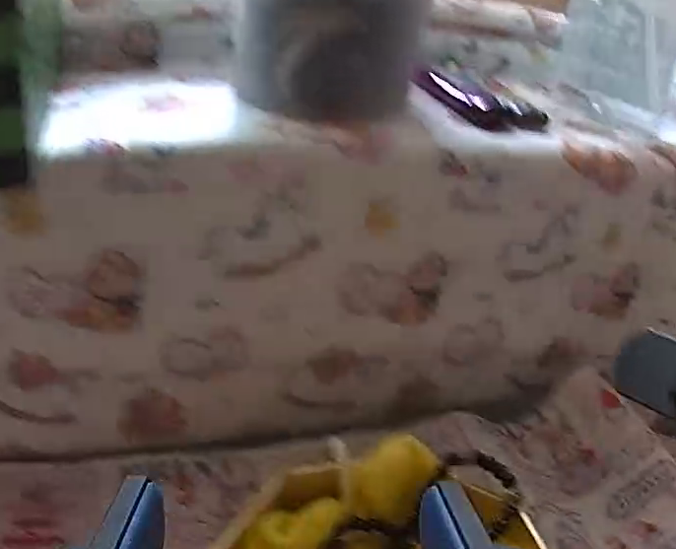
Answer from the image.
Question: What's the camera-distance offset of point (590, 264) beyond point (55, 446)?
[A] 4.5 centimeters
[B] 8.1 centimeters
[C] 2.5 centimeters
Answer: A

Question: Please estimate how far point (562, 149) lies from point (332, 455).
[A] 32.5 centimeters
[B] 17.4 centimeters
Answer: B

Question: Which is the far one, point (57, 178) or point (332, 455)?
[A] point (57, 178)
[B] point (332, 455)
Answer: B

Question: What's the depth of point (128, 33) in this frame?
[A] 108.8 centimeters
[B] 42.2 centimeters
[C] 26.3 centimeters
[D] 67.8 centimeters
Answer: C

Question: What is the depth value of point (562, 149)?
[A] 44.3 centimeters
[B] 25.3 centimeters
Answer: B

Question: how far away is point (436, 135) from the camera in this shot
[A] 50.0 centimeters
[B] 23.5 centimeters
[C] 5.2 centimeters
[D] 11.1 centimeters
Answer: B

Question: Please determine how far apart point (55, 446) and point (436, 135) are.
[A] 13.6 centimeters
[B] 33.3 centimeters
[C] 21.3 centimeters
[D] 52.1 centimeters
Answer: C

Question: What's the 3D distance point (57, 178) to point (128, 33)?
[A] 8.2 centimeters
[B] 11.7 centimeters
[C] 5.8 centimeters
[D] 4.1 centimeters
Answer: B

